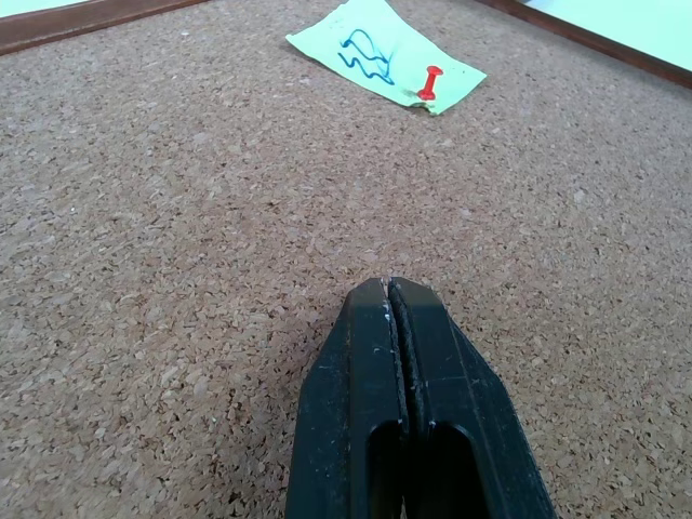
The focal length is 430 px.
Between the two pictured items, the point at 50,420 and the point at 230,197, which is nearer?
the point at 50,420

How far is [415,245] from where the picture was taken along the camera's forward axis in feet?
0.40

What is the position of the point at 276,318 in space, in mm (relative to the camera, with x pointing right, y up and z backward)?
(-16, -13, -101)

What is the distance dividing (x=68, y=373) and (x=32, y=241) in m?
0.04

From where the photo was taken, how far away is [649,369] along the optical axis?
0.11m

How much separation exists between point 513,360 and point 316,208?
6.7 cm

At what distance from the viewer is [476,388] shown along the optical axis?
6.6 cm

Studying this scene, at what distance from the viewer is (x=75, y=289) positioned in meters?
0.10

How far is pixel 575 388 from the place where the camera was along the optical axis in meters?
0.10

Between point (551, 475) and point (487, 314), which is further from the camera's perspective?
point (487, 314)

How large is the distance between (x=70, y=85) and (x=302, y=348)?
0.414ft

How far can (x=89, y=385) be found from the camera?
3.35 inches

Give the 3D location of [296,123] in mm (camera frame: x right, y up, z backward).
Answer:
(-17, 49, -150)

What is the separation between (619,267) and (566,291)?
0.02 metres

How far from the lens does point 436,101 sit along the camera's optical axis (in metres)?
0.17

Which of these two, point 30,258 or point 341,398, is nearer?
point 341,398

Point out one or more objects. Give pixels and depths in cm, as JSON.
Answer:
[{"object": "red pushpin", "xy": [430, 84], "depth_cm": 18.1}]

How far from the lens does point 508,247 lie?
0.13m
